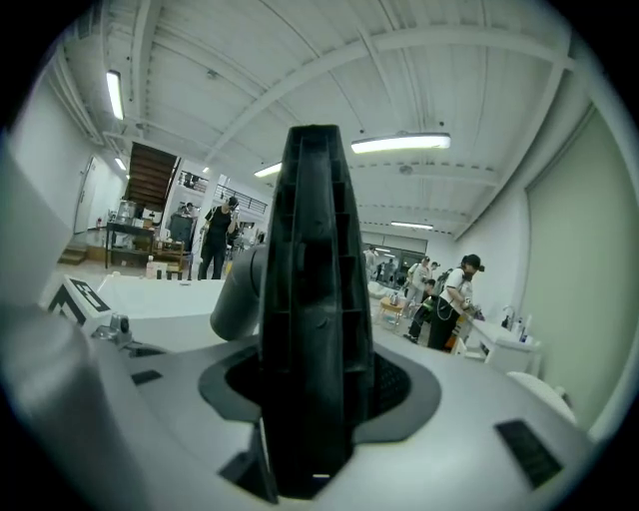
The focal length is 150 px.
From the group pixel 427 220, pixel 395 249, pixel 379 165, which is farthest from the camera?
pixel 395 249

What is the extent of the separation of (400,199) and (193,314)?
14.262 ft

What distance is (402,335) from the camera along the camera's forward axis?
2.357m

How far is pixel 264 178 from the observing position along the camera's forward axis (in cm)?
387.5

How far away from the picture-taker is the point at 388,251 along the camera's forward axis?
4.910m

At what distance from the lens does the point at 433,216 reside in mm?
3483

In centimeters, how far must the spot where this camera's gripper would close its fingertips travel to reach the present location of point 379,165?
304.7

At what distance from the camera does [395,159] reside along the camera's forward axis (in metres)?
2.089

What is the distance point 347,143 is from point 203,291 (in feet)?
8.913

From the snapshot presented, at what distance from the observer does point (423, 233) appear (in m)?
4.333

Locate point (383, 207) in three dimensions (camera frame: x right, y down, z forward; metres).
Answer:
(1.908, -1.530, 4.256)

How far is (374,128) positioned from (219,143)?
9.181 feet

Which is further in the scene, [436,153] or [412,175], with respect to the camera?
[412,175]

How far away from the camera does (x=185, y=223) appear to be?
306.4 cm

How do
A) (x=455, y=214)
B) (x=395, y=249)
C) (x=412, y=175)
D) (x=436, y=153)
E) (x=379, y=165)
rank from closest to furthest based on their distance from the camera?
(x=436, y=153) < (x=412, y=175) < (x=379, y=165) < (x=455, y=214) < (x=395, y=249)

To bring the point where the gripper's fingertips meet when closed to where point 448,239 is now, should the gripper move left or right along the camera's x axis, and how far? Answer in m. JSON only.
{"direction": "right", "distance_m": 4.016}

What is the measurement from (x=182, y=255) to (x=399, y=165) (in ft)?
15.858

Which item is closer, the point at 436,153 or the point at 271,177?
the point at 436,153

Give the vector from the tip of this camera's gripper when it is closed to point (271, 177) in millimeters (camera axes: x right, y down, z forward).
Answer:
(-1375, -2280, 3671)

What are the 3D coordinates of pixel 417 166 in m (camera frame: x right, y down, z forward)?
(1.592, -1.503, 2.006)

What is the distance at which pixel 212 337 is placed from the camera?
858 mm

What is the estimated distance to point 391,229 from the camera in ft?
15.918

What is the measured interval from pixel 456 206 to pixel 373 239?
9.281 feet

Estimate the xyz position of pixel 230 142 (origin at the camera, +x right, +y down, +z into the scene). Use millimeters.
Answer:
(-1827, -2322, 2323)

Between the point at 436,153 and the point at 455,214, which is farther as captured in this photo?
the point at 455,214

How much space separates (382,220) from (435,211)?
5.483ft
